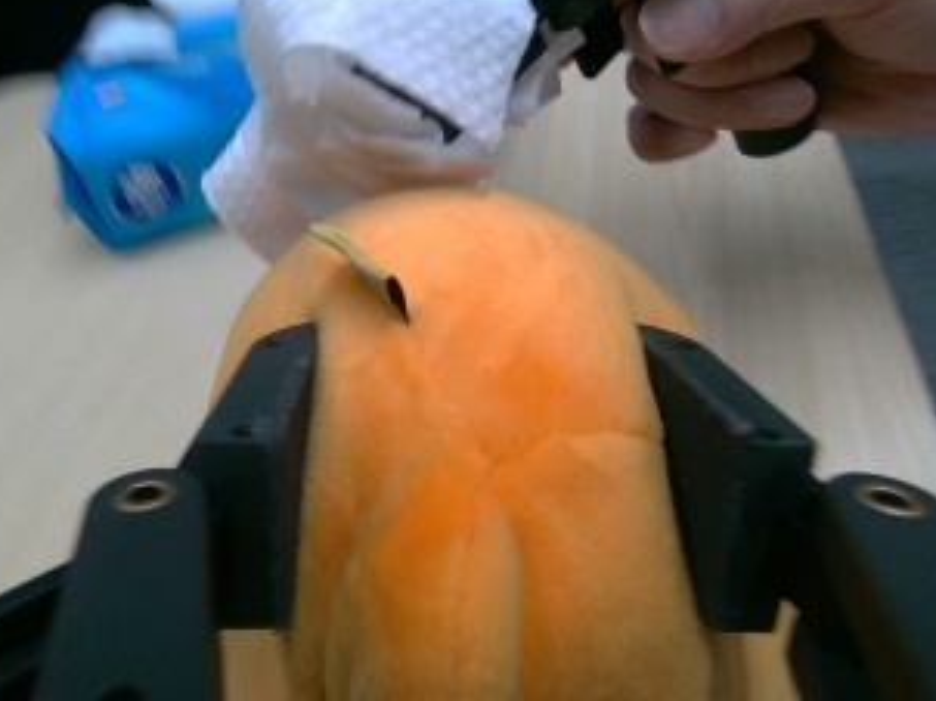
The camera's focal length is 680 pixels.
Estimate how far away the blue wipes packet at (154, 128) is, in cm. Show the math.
Real size ≈ 7.9 cm
Edge pixels: (136, 62), (181, 227)
Size in pixels = sqrt((181 - 136)^2 + (227 - 62)^2) = 171 px
Depth = focal length * real size / size in pixels = 680 * 7.9 / 171 = 31.4 cm
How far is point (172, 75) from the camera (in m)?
0.315
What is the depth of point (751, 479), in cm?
7.0
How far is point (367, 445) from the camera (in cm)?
8.3
